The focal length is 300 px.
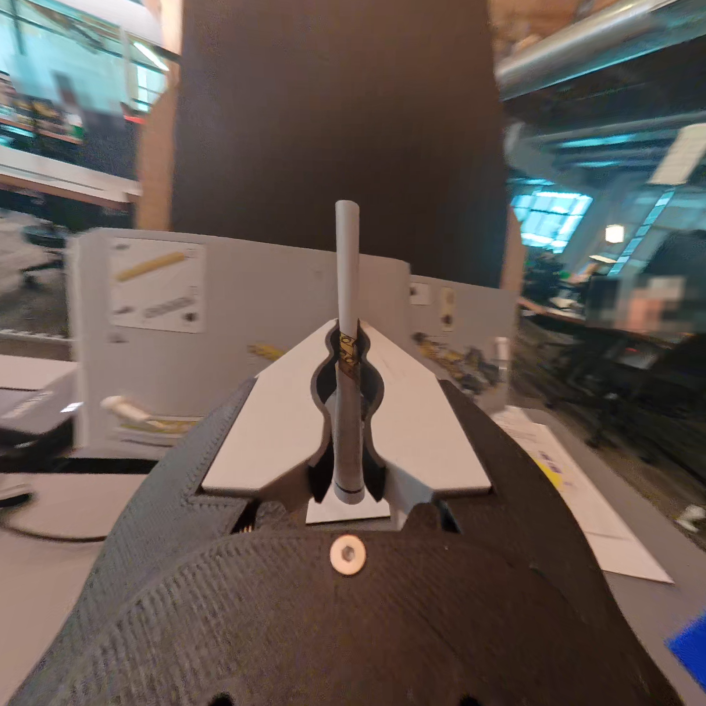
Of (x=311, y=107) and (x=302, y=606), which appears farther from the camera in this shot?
(x=311, y=107)

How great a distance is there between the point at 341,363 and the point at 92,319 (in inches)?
5.75

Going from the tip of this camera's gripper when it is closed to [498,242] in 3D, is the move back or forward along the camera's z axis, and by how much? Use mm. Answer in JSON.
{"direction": "forward", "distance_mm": 134}

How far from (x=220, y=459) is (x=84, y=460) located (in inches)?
13.29

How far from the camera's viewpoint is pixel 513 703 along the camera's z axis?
3.7 centimetres

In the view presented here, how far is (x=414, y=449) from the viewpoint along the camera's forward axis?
7.3 centimetres

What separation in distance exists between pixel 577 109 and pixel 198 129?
681.0 centimetres

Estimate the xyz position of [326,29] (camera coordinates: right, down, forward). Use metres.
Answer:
(-0.018, -0.223, 0.204)

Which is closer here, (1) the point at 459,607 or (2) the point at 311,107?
(1) the point at 459,607

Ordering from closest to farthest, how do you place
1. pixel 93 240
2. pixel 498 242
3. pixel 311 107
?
pixel 93 240
pixel 311 107
pixel 498 242

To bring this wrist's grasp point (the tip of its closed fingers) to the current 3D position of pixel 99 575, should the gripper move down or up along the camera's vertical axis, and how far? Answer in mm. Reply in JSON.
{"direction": "down", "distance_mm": 53}

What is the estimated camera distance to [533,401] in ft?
7.716

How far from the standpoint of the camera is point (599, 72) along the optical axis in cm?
364.6

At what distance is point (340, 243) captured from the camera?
0.118 meters

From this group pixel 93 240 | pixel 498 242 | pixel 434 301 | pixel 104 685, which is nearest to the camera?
pixel 104 685

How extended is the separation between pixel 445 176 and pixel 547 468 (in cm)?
47.9

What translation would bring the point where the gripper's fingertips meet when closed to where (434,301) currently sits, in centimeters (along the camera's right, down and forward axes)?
(6.7, -2.8, 9.3)

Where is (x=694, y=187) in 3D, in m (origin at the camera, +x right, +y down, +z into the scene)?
(5.567, -2.692, 4.825)

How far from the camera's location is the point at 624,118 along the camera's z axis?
168.33 inches

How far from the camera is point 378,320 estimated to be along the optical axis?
8.16 inches

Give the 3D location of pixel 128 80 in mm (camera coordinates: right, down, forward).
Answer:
(-3027, -3678, 4001)

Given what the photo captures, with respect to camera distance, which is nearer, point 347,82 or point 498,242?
point 347,82

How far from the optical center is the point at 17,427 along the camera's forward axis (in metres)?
0.282

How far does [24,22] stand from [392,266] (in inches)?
235.66

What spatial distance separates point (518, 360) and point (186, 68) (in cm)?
345.1

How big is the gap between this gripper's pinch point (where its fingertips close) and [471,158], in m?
0.220

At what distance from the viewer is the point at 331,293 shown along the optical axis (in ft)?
0.597
